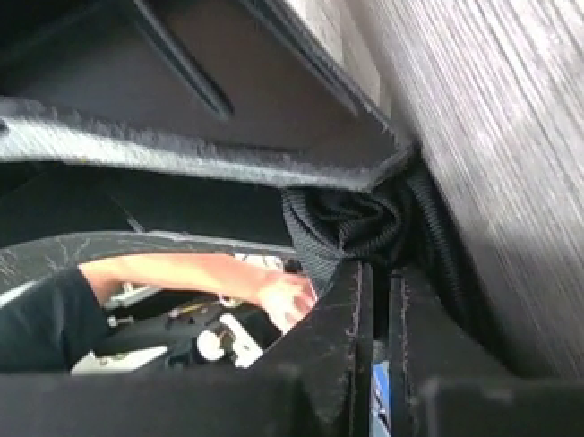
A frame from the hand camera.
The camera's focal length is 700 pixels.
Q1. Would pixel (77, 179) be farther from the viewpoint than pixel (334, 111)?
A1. Yes.

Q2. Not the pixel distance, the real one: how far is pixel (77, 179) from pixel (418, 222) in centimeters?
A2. Approx. 9.6cm.

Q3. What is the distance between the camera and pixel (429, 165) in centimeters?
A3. Approx. 13.5cm.

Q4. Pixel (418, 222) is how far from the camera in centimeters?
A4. Approx. 13.6cm.

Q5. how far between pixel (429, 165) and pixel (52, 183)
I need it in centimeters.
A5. Approx. 10.3cm.

